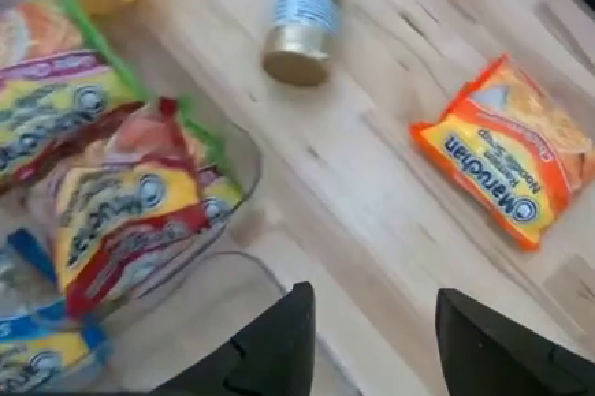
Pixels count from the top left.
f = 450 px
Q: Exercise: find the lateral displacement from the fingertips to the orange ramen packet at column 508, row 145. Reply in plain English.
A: Around 13.0 cm right.
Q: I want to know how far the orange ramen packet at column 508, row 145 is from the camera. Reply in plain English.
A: It's about 36.6 cm away.
